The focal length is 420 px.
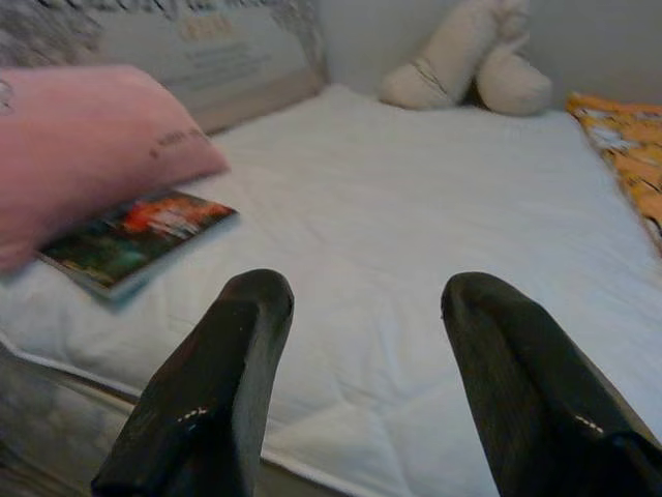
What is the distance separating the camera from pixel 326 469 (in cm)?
35.2

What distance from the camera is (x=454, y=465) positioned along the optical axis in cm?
33.2

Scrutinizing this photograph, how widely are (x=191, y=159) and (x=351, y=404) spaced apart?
0.470m

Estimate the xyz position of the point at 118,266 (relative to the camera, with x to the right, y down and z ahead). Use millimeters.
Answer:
(-241, 17, 465)

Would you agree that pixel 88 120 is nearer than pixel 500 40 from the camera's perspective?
Yes

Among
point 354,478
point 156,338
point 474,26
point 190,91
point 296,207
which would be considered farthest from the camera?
point 474,26

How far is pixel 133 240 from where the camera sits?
0.506 metres

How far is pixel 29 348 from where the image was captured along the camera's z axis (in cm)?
44.6

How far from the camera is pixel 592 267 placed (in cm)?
50.6

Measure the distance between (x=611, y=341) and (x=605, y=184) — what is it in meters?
0.431

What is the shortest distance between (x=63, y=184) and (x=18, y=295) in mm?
135

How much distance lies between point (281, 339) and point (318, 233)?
18.37 inches

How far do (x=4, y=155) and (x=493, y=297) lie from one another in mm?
564

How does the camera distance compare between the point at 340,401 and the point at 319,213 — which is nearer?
the point at 340,401

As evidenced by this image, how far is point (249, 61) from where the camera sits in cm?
104.5

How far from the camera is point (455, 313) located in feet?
0.322

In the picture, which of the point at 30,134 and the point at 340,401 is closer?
the point at 340,401

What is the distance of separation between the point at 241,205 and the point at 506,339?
22.77 inches

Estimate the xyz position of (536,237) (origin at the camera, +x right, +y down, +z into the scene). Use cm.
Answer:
(27.1, -1.8, 56.6)

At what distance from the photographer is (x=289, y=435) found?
1.202 feet

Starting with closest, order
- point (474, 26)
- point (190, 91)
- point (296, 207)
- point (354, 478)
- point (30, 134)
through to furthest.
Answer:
point (354, 478) < point (30, 134) < point (296, 207) < point (190, 91) < point (474, 26)

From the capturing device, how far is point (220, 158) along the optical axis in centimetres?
72.2

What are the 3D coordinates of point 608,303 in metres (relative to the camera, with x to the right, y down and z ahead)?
(0.292, 0.056, 0.448)
